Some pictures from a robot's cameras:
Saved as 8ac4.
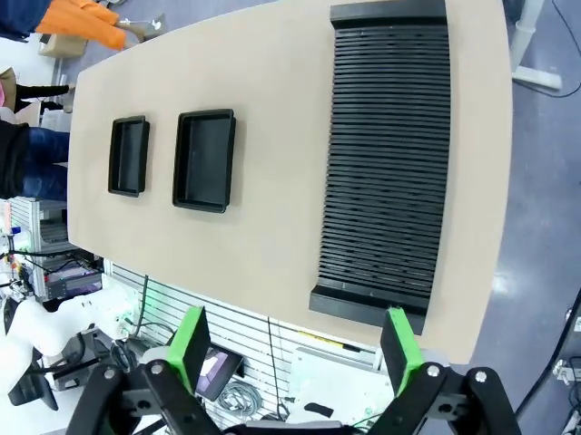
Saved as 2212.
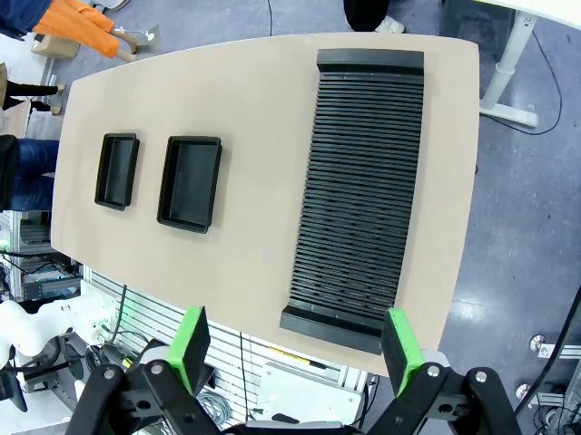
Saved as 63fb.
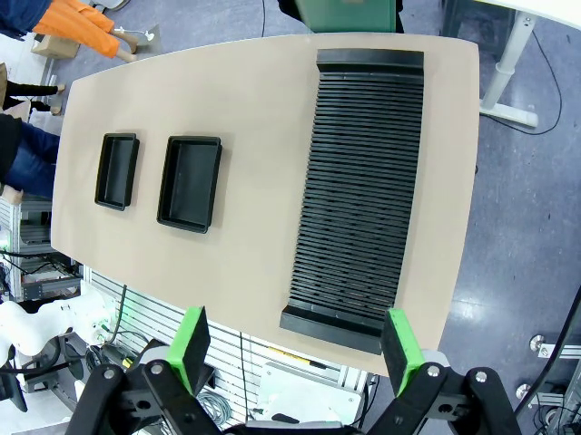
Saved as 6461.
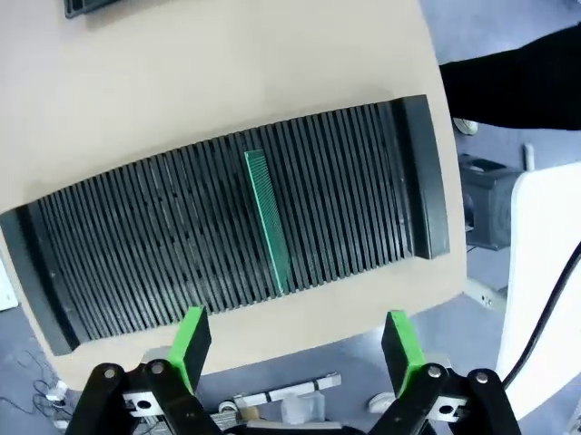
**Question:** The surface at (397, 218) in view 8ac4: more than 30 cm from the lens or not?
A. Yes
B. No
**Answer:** A

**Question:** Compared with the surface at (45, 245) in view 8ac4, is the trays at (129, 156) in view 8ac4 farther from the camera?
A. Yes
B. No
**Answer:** B

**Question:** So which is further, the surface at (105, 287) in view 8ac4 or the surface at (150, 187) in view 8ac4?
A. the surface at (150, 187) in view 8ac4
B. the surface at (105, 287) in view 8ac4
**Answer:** B

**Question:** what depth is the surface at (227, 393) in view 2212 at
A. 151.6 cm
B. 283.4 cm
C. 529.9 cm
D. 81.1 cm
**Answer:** D

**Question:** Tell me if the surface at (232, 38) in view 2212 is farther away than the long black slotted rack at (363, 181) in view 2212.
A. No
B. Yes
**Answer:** B

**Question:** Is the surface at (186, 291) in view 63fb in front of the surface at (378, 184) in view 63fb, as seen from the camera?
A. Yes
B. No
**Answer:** B

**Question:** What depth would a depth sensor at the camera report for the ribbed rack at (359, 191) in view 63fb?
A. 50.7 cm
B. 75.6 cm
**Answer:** A

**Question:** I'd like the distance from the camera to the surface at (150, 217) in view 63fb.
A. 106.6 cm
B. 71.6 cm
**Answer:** B

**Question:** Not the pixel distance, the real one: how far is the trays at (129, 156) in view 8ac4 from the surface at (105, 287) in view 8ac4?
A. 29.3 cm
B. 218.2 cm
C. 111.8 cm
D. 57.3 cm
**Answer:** D

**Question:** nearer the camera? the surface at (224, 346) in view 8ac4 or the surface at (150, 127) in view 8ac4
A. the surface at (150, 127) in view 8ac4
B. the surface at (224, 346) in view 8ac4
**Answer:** A

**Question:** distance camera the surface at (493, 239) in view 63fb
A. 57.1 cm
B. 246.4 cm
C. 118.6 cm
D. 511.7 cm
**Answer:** C

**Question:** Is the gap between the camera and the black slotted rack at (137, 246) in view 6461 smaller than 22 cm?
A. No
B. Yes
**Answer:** A

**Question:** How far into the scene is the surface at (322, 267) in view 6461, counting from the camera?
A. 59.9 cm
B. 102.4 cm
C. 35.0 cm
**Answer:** C

